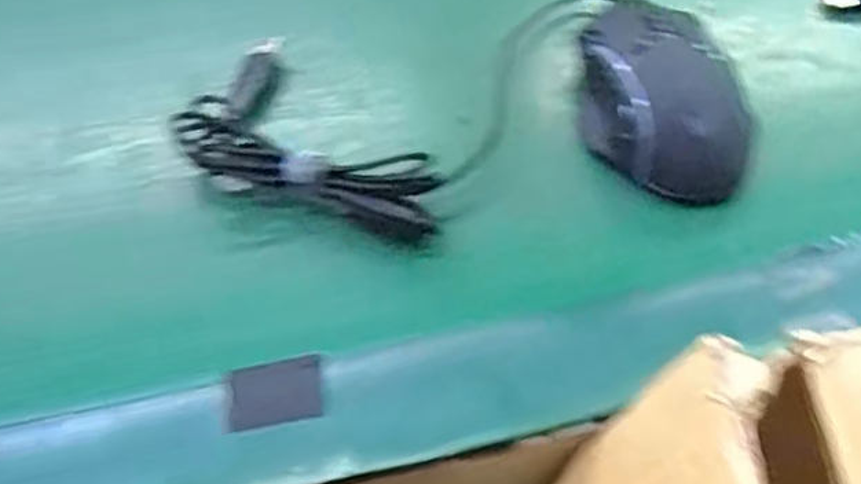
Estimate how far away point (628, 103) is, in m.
0.369
